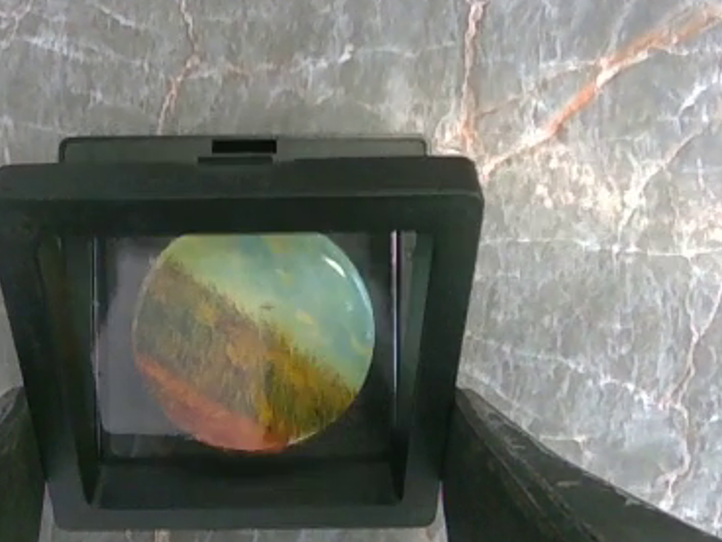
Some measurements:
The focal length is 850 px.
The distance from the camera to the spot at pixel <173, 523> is 14.8cm.
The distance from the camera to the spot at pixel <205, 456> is 15.3cm.
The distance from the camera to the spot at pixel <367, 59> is 17.1cm.
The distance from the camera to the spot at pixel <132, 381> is 14.6cm.
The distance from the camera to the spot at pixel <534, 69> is 17.2cm.
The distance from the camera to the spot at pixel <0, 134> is 16.7cm.
